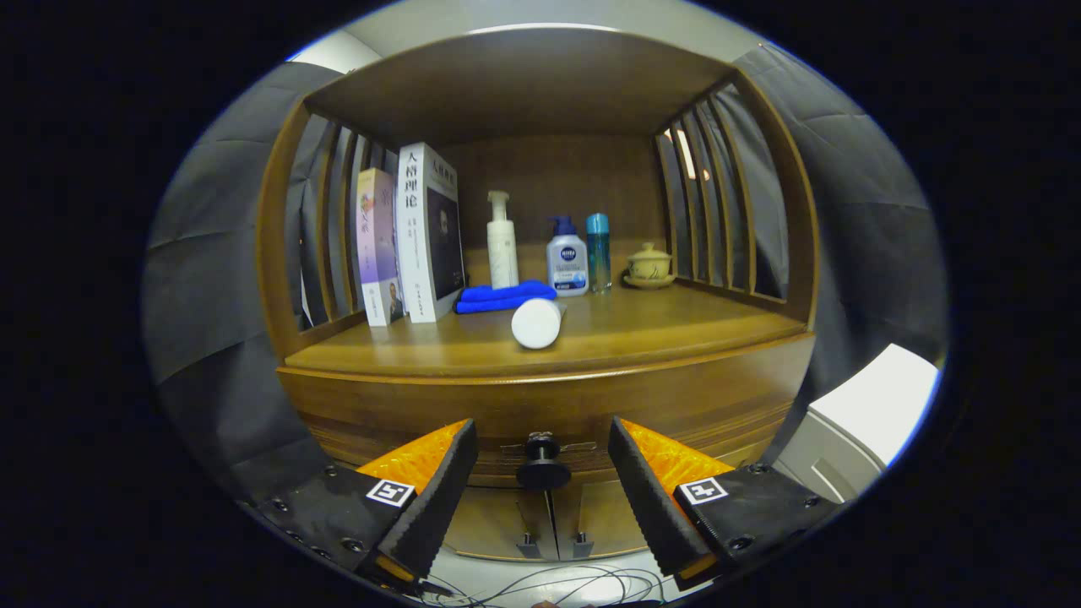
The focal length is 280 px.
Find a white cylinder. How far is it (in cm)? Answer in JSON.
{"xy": [537, 323], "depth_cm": 20.4}
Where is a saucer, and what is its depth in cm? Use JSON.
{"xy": [649, 283], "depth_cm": 42.1}
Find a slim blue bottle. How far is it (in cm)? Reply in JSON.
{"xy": [599, 252], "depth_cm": 41.5}
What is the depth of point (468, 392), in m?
0.179
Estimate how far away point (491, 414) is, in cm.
18.4
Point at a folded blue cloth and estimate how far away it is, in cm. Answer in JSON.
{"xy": [503, 296], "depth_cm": 35.9}
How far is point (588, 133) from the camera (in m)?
0.440
